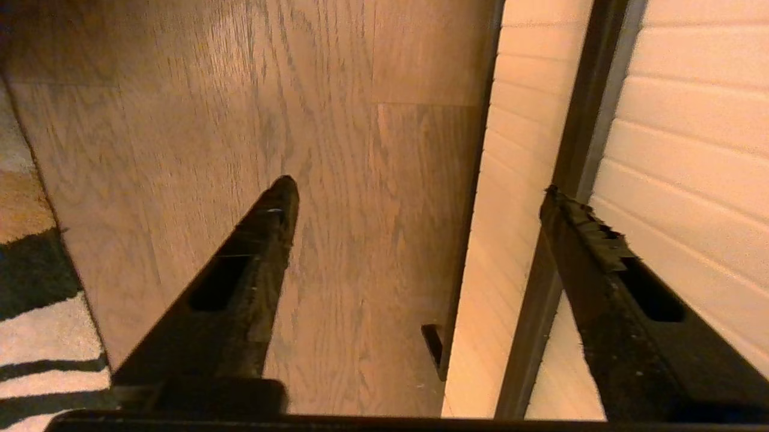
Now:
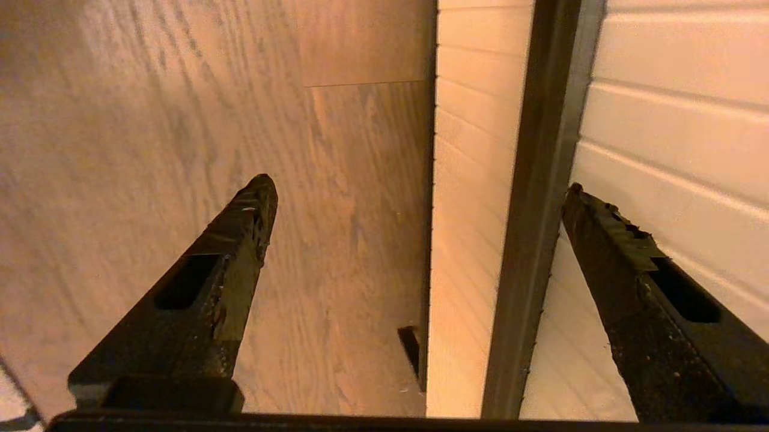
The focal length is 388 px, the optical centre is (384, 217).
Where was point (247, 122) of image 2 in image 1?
[322, 127]
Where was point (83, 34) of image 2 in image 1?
[209, 46]
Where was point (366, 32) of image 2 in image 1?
[429, 62]
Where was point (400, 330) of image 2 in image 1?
[424, 326]
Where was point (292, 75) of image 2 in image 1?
[364, 92]
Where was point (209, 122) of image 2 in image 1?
[291, 124]
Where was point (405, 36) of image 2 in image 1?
[461, 68]
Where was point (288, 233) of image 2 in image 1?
[340, 226]
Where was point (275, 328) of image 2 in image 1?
[315, 310]
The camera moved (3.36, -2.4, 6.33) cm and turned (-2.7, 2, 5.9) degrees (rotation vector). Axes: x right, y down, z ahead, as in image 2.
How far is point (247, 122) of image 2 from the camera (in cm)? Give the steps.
Match in image 1: (322, 127)
Lens distortion: small
Corrected for the turn = (322, 127) rotated by (2.7, -2, -5.9) degrees = (297, 115)
Disparity in x = 297 - 247 = 50 px
Pixels from centre = 297 - 384 = -87 px
Depth = (focal length * move right - pixels from centre * move ahead) / disparity = (388 * 3.36 - (-87) * 6.33) / 50 = (1303.68 - (-550.71)) / 50 = 1854.39 / 50 = 37.1 cm
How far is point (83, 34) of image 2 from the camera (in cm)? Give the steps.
Match in image 1: (209, 46)
Lens distortion: small
Corrected for the turn = (209, 46) rotated by (2.7, -2, -5.9) degrees = (170, 41)
Disparity in x = 170 - 83 = 87 px
Pixels from centre = 170 - 384 = -214 px
Depth = (focal length * move right - pixels from centre * move ahead) / disparity = (388 * 3.36 - (-214) * 6.33) / 87 = (1303.68 - (-1354.62)) / 87 = 2658.3 / 87 = 30.6 cm
